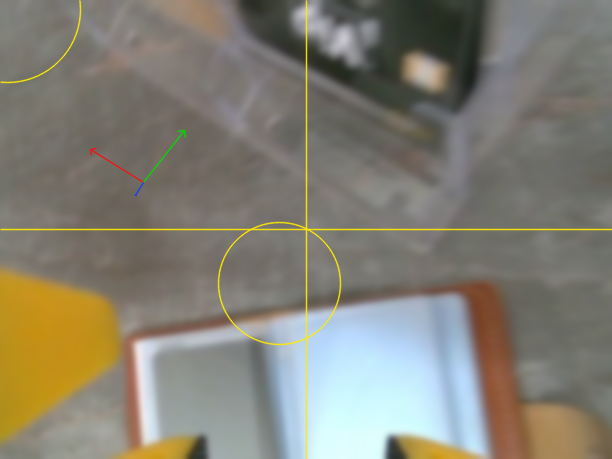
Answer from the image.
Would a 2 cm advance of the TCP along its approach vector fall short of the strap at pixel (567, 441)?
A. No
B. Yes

B.

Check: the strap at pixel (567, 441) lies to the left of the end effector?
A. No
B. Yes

A.

